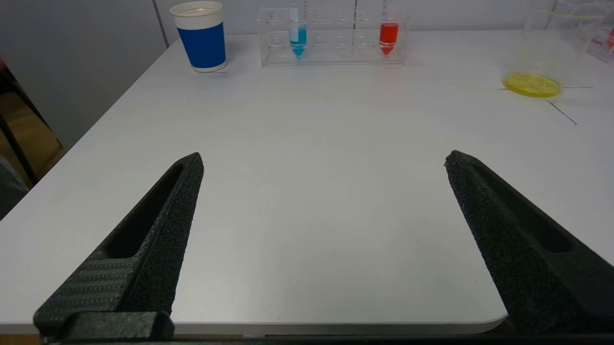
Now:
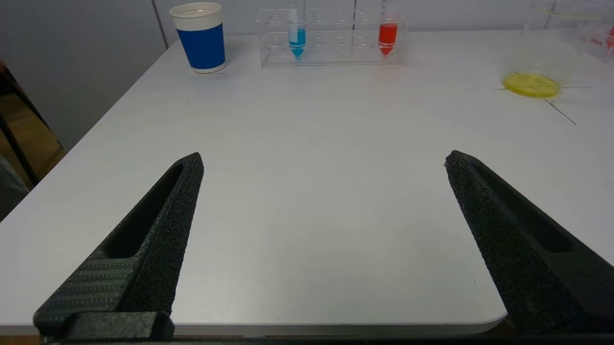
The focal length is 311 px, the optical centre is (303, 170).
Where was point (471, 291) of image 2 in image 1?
[471, 291]
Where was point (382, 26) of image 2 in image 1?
[382, 25]
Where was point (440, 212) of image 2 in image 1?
[441, 212]
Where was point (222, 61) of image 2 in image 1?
[223, 60]
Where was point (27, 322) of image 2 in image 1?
[27, 321]
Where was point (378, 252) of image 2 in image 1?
[378, 252]
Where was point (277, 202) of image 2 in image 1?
[278, 202]
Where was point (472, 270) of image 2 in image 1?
[473, 270]
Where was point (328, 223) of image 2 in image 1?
[329, 222]
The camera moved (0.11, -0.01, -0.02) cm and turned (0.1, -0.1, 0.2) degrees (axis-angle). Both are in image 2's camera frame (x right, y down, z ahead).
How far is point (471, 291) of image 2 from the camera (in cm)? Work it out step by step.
Same point in image 1: (471, 291)
Lens distortion: small
Without the rotation = (471, 291) rotated by (-0.1, 0.1, -0.2) degrees = (472, 291)
Disparity in x = 472 - 471 = 1 px, too small to triangulate
Depth: about 22.7 cm
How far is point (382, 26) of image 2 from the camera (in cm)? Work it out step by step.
Same point in image 1: (382, 25)
Lens distortion: small
Without the rotation = (382, 25) rotated by (-0.1, 0.1, -0.2) degrees = (382, 25)
Disparity in y = 25 - 26 = -1 px, too small to triangulate
Depth: about 49.1 cm
